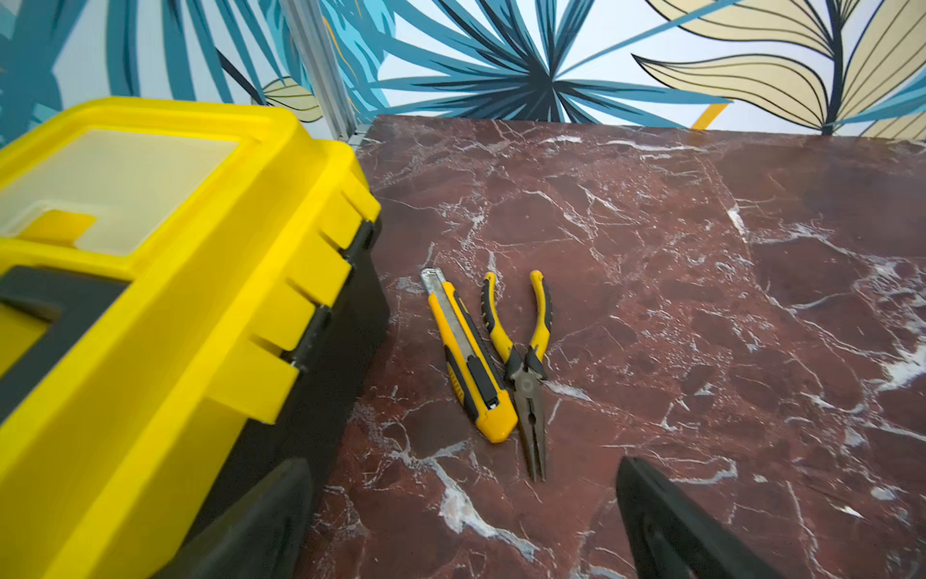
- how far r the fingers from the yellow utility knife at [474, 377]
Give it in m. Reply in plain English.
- Around 0.152 meters to the yellow utility knife at [474, 377].
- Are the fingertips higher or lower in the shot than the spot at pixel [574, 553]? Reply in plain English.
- In the shot, the fingertips appear higher than the spot at pixel [574, 553].
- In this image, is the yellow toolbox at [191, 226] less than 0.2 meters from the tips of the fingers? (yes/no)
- Yes
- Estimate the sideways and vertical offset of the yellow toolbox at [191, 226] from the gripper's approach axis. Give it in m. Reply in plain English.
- In the gripper frame, pointing the fingers straight at the yellow toolbox at [191, 226] calls for a shift of 0.102 meters to the left and 0.053 meters up.
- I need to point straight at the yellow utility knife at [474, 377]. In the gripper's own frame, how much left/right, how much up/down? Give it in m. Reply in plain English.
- Aligning the claw with the yellow utility knife at [474, 377] in the tool frame takes 0.009 meters to the right and 0.080 meters down.
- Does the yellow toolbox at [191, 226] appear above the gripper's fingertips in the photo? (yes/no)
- Yes.
